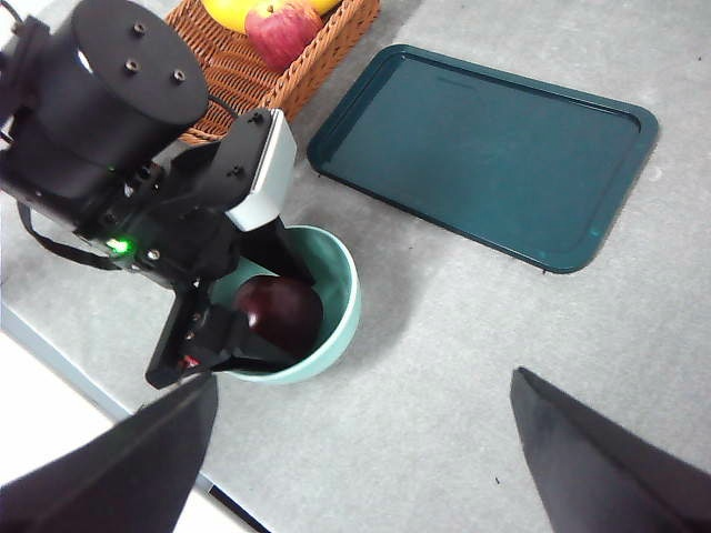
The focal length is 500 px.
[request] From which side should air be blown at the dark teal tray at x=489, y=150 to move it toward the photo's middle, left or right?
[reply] right
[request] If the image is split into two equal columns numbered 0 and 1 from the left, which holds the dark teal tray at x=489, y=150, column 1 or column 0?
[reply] column 1
